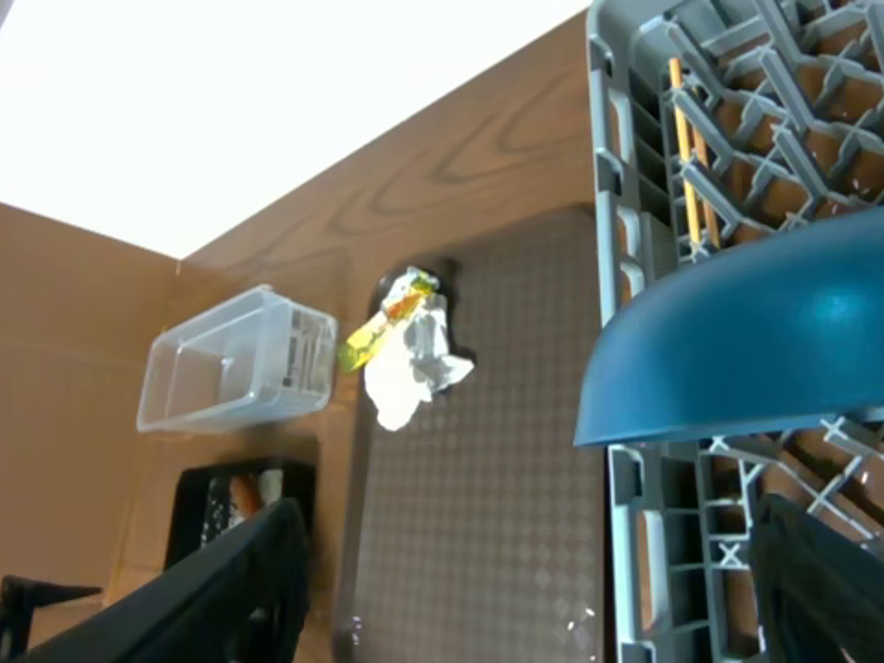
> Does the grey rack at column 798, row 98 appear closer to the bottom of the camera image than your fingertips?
No
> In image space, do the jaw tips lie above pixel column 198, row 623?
Yes
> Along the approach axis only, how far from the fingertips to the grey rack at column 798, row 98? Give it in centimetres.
About 31.9 cm
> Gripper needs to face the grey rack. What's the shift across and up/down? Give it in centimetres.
Right: 17.1 cm, then up: 4.9 cm
